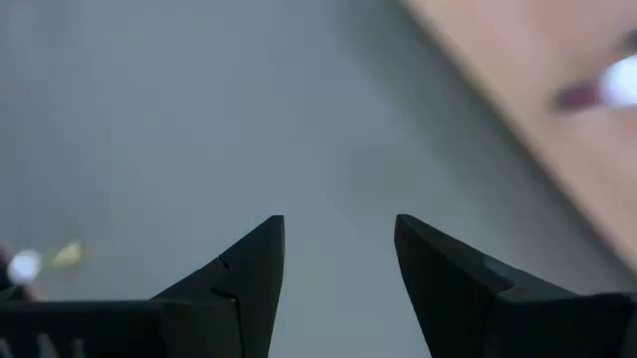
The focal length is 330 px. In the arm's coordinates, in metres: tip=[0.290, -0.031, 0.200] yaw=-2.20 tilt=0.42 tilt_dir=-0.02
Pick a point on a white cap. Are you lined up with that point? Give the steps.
White cap: pixel (618, 83)
Where the gripper would land: (380, 192)
Error right in the picture ≈ 0.135 m
Error up in the picture ≈ 0.068 m
Picture right, in the arm's axes = (cos(yaw), sin(yaw)) = (cos(-2.20), sin(-2.20)) = (-0.589, -0.808)
Picture up, in the arm's axes = (-sin(yaw), cos(yaw)) = (0.808, -0.589)
Move = error right * picture right + error up * picture up = 0.135 * (-0.589, -0.808) + 0.068 * (0.808, -0.589) = (-0.025, -0.149) m
Goal = tip + move = (0.290, -0.031) + (-0.025, -0.149) = (0.265, -0.180) m
Length of the move = sqrt((-0.025)^2 + (-0.149)^2) = 0.151 m
Lined up (within 0.02 m)? 0.151 >= 0.02, so no
